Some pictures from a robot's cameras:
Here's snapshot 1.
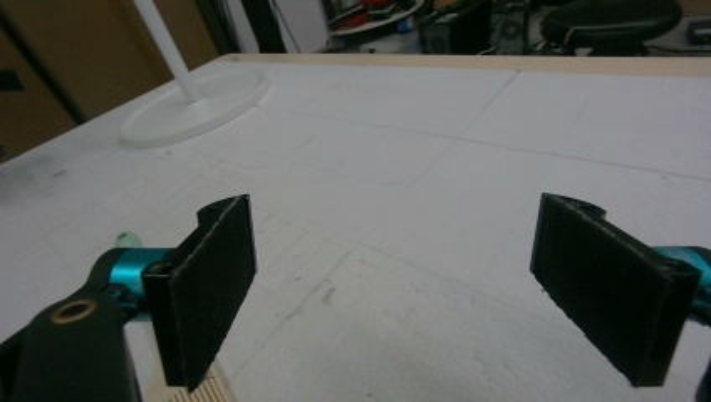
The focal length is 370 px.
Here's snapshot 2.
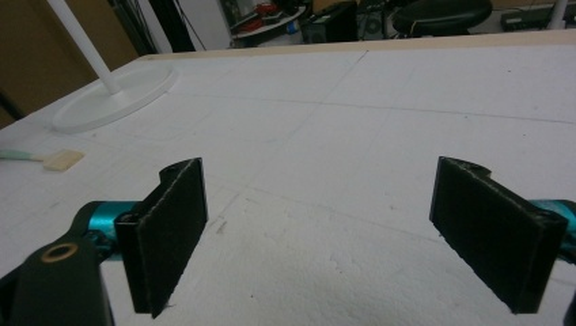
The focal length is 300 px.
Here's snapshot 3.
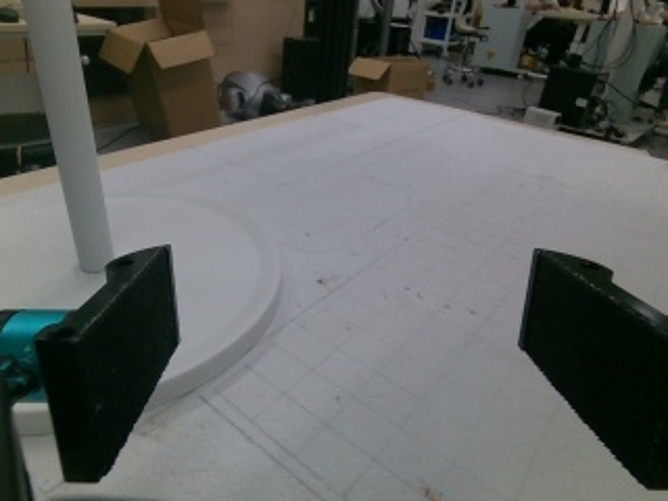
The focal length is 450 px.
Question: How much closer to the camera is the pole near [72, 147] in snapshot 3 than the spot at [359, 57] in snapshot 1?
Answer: 0.298 meters

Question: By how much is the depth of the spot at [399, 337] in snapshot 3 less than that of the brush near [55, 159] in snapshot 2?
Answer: 0.130 meters

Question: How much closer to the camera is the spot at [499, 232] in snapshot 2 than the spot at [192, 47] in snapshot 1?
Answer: 1.850 meters

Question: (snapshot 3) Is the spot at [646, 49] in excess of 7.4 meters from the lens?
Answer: no

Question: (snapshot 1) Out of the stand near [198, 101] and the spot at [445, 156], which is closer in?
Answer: the spot at [445, 156]

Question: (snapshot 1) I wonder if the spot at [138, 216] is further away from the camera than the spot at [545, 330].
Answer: yes

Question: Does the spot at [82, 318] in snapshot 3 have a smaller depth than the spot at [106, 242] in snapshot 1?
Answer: yes

